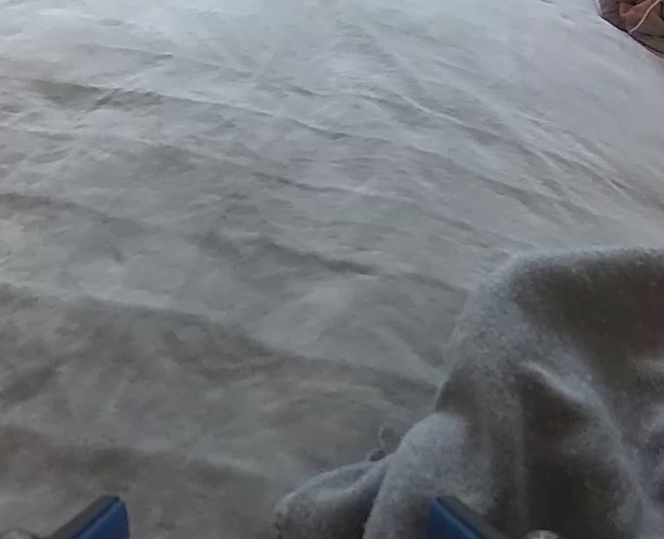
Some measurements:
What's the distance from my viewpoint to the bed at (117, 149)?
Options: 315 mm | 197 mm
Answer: 315 mm
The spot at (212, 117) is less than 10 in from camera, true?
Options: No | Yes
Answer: No
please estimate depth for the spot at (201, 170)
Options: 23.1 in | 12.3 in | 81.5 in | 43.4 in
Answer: 12.3 in
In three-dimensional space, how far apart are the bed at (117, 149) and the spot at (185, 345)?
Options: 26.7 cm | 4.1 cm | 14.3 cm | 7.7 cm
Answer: 14.3 cm
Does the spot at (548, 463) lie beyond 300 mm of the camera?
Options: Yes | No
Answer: No
